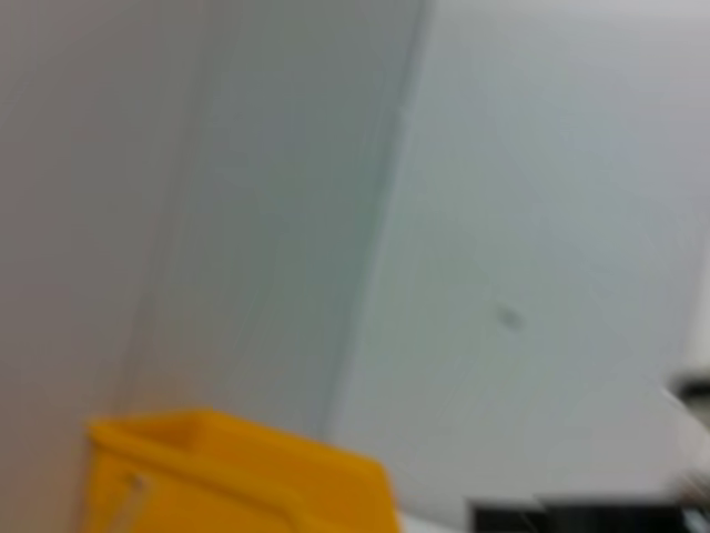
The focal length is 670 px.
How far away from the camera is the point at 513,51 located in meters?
0.89

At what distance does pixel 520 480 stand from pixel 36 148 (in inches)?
25.33

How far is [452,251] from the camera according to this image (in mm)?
875

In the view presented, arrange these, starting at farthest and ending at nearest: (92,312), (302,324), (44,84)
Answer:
(302,324) → (92,312) → (44,84)

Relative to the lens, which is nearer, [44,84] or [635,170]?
[44,84]

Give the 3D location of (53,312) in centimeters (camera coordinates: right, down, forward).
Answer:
(-17.1, 2.5, 39.8)

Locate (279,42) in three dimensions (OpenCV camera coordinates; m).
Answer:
(-0.054, -0.179, 0.534)

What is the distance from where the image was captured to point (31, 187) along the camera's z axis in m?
0.37

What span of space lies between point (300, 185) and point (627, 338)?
421 mm

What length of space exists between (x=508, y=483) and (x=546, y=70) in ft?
1.68

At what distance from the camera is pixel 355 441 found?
0.89 meters

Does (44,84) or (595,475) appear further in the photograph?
(595,475)

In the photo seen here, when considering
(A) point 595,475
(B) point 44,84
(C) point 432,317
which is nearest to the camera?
(B) point 44,84

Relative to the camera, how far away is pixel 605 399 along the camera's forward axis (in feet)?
2.52

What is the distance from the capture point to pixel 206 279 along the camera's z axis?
0.51 m

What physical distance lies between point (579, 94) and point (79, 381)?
67.8 centimetres

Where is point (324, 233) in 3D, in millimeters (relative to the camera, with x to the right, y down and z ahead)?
(-23, -36, 668)

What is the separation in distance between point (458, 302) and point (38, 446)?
0.56 metres

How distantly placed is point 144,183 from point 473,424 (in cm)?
53.9

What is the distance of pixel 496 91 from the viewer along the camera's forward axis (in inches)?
34.90

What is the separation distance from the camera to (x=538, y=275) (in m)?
0.82

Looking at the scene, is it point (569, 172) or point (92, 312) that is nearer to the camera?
point (92, 312)

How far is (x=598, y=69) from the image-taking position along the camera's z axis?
0.84 metres
